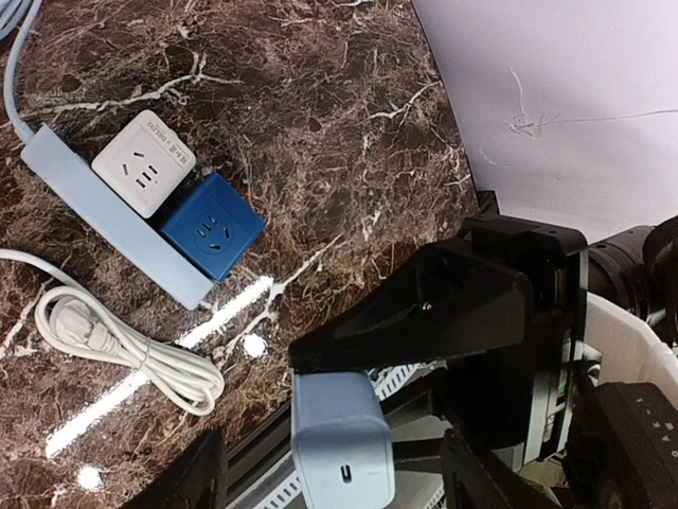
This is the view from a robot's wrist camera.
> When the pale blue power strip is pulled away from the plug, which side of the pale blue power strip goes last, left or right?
right
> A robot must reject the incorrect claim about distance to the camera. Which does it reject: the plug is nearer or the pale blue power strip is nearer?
the pale blue power strip is nearer
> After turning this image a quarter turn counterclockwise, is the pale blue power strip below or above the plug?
below
